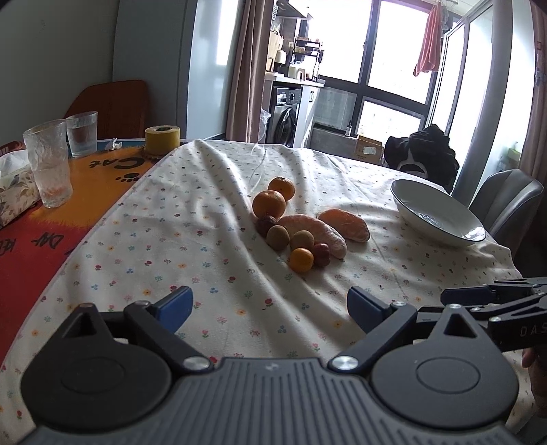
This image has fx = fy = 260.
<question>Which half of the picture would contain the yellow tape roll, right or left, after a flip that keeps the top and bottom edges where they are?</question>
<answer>right</answer>
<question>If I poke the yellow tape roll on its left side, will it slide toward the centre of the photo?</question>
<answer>yes</answer>
